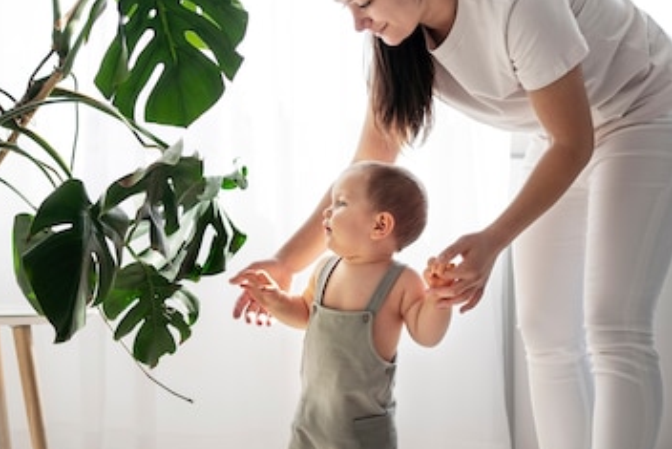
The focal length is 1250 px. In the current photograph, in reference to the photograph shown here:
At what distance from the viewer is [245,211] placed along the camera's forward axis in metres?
2.51

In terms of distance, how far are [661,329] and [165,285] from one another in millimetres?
1335

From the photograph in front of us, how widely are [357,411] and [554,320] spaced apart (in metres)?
0.43

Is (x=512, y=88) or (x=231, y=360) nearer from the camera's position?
(x=512, y=88)

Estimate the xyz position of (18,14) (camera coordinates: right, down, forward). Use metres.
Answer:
(-0.63, -0.41, 2.43)

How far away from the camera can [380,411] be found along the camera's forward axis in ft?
6.05

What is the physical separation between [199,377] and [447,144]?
2.28 feet

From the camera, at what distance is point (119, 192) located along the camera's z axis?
1563 millimetres

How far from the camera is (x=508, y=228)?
170 cm

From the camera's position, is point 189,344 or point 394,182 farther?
point 189,344

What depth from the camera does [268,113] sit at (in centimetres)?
254

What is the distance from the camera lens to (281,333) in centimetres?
251

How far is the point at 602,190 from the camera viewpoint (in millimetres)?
1886

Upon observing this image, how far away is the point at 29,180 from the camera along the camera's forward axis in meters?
2.42

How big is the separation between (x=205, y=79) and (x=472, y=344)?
1.00 meters

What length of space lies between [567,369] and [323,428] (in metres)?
0.47

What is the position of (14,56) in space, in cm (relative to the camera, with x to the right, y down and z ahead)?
(-63, -33, 242)

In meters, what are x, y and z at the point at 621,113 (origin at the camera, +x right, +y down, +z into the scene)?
(0.43, -0.17, 1.89)

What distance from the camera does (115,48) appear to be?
5.85ft

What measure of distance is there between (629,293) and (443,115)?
2.70 ft

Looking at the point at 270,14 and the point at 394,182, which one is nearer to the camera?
the point at 394,182
